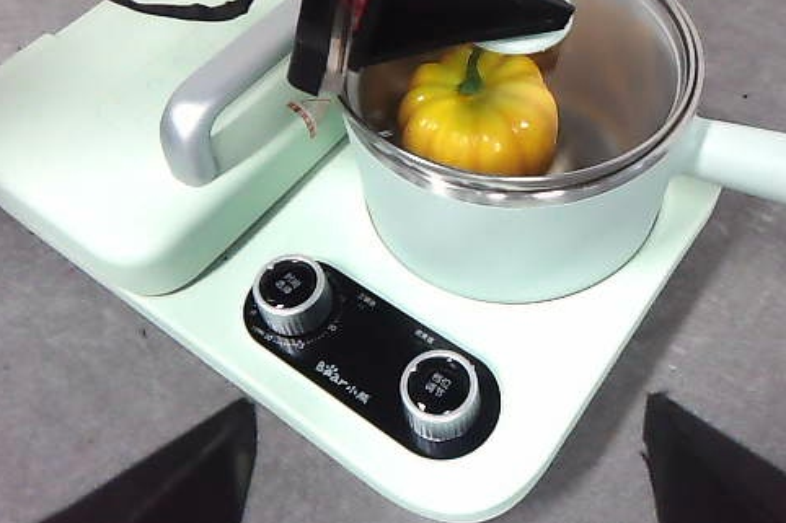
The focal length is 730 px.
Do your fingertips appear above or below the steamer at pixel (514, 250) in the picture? Below
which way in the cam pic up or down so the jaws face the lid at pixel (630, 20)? up
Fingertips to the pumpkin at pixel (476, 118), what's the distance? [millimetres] 242
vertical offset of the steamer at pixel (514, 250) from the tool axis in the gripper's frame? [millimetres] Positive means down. 42
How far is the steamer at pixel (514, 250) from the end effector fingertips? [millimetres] 190
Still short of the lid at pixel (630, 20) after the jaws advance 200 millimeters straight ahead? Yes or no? Yes
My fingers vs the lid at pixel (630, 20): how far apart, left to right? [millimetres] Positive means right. 83
